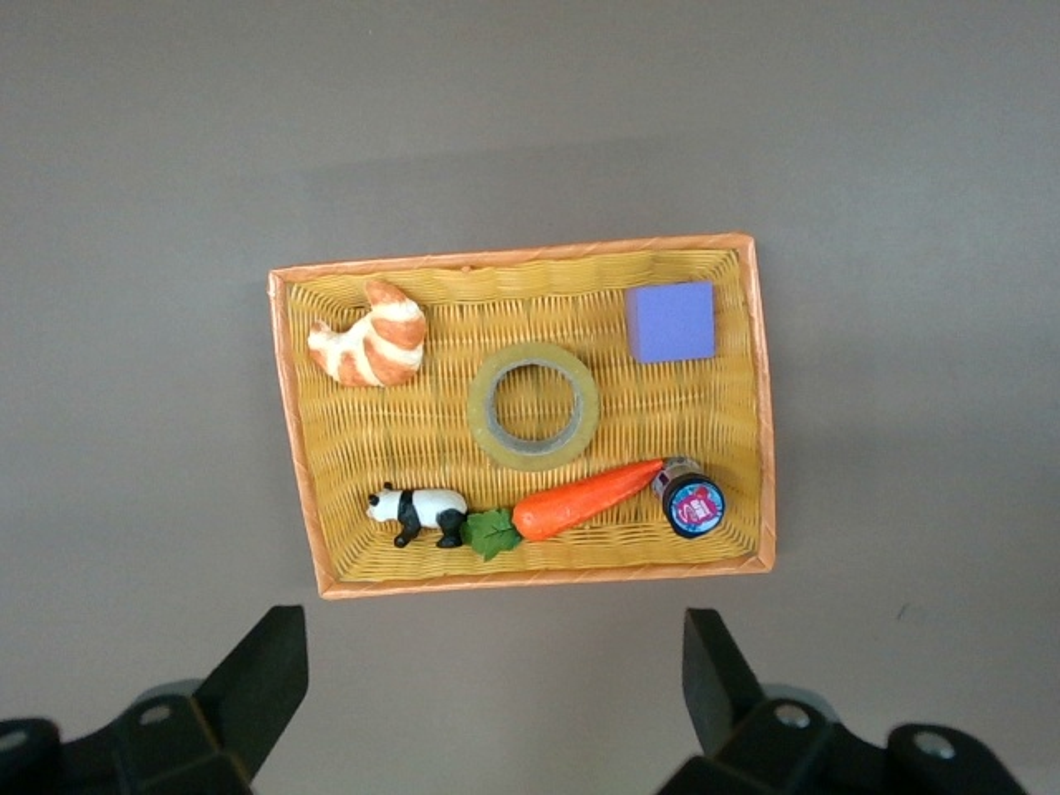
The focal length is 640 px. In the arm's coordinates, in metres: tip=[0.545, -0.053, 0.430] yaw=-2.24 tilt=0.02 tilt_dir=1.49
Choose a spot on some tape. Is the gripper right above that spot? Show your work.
Tape: pixel (517, 454)
Spot straight below the gripper: (533, 424)
Offset right in the image ≈ -0.013 m
Offset up in the image ≈ -0.018 m
Image right, in the arm's axes = (cos(yaw), sin(yaw)) = (cos(-2.24), sin(-2.24)) = (-0.620, -0.784)
Image up, in the arm's axes = (-sin(yaw), cos(yaw)) = (0.784, -0.620)
Move = offset right * image right + offset up * image up = -0.013 * (-0.620, -0.784) + (-0.018) * (0.784, -0.620) = (-0.006, 0.021) m
Goal = tip + move = (0.545, -0.053) + (-0.006, 0.021) = (0.539, -0.032) m
Distance to move = sqrt((-0.006)^2 + 0.021^2) = 0.022 m
Lined up (within 0.02 m)? 0.022 >= 0.02, so no
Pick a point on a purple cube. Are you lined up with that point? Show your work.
Purple cube: pixel (668, 315)
Spot straight below the gripper: (533, 424)
Offset right in the image ≈ 0.112 m
Offset up in the image ≈ 0.097 m
Image right, in the arm's axes = (cos(yaw), sin(yaw)) = (cos(-2.24), sin(-2.24)) = (-0.620, -0.784)
Image up, in the arm's axes = (-sin(yaw), cos(yaw)) = (0.784, -0.620)
Move = offset right * image right + offset up * image up = 0.112 * (-0.620, -0.784) + 0.097 * (0.784, -0.620) = (0.007, -0.148) m
Goal = tip + move = (0.545, -0.053) + (0.007, -0.148) = (0.552, -0.201) m
Distance to move = sqrt(0.007^2 + (-0.148)^2) = 0.148 m
Lined up (within 0.02 m)? 0.148 >= 0.02, so no
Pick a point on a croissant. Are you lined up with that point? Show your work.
Croissant: pixel (381, 348)
Spot straight below the gripper: (533, 424)
Offset right in the image ≈ -0.124 m
Offset up in the image ≈ 0.074 m
Image right, in the arm's axes = (cos(yaw), sin(yaw)) = (cos(-2.24), sin(-2.24)) = (-0.620, -0.784)
Image up, in the arm's axes = (-sin(yaw), cos(yaw)) = (0.784, -0.620)
Move = offset right * image right + offset up * image up = -0.124 * (-0.620, -0.784) + 0.074 * (0.784, -0.620) = (0.135, 0.051) m
Goal = tip + move = (0.545, -0.053) + (0.135, 0.051) = (0.680, -0.002) m
Distance to move = sqrt(0.135^2 + 0.051^2) = 0.144 m
Lined up (within 0.02 m)? 0.144 >= 0.02, so no
